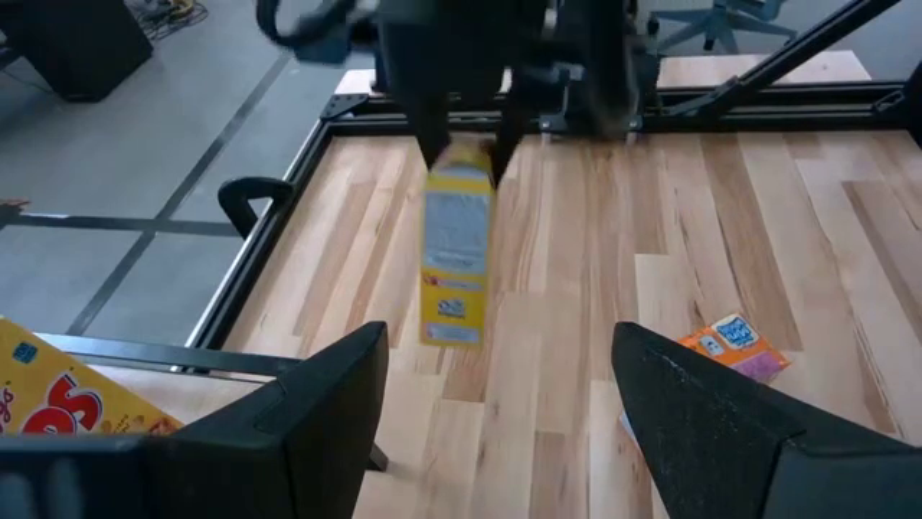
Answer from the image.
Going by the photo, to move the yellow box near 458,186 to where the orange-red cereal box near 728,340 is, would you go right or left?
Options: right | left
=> right
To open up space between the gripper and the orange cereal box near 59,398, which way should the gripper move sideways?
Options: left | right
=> right
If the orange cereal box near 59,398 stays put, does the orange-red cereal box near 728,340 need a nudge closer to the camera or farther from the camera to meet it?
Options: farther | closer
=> closer
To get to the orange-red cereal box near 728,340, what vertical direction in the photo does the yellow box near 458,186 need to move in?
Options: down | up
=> down
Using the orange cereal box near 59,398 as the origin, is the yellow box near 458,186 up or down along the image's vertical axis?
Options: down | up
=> up
